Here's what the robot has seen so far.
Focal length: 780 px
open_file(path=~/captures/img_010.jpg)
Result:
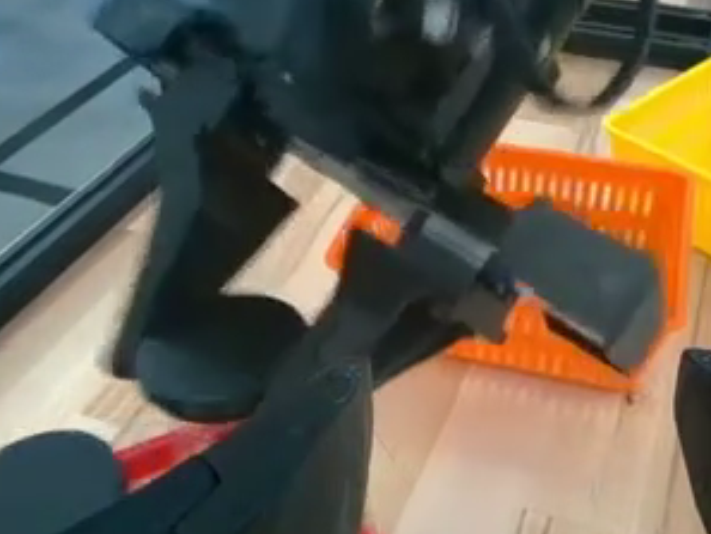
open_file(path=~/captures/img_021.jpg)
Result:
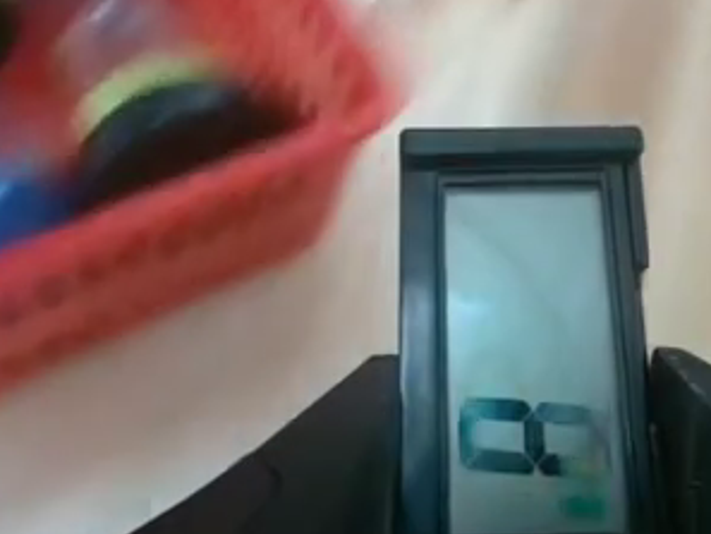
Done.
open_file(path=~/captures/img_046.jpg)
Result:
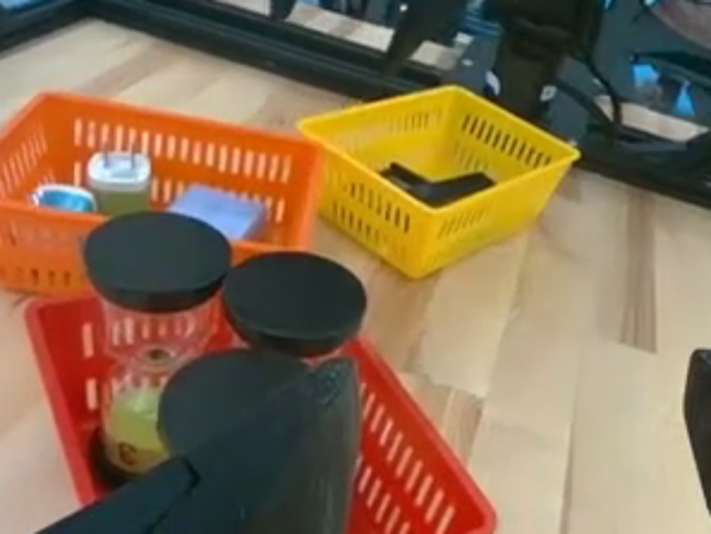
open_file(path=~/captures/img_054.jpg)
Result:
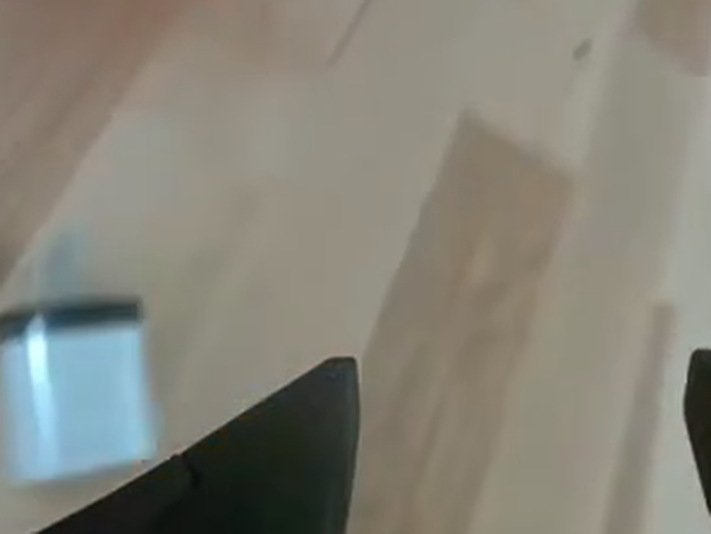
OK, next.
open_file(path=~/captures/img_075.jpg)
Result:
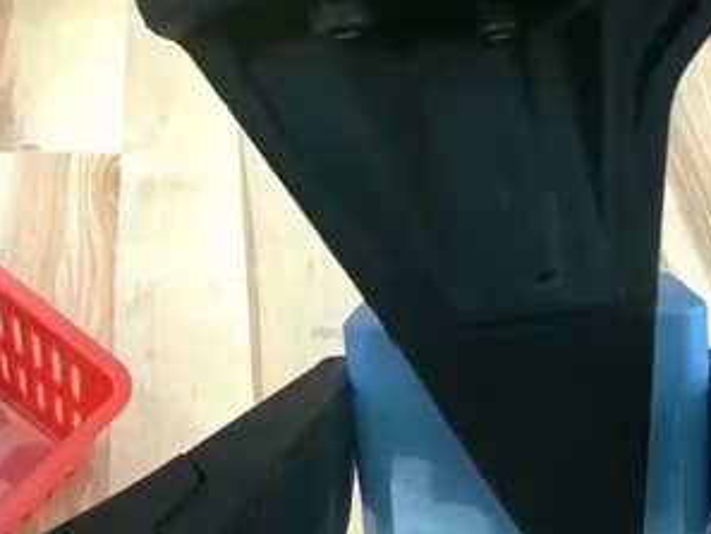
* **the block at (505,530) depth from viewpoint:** 9.5 centimeters.
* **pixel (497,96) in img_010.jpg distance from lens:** 19.9 centimeters.
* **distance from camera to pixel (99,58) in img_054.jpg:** 21.4 centimeters.
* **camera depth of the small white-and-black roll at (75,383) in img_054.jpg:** 16.4 centimeters.
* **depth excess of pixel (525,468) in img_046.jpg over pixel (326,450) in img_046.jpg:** 25.4 centimeters.
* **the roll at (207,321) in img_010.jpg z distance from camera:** 23.0 centimeters.
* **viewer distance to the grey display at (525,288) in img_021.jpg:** 9.9 centimeters.
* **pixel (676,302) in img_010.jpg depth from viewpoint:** 30.3 centimeters.
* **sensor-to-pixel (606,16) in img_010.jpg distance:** 60.2 centimeters.
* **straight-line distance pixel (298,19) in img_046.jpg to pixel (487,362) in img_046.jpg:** 48.6 centimeters.
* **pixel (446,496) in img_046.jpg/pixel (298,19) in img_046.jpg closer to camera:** Pixel (446,496) in img_046.jpg.
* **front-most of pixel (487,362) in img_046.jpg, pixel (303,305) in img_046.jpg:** Pixel (303,305) in img_046.jpg.
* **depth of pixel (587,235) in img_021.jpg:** 10.1 centimeters.
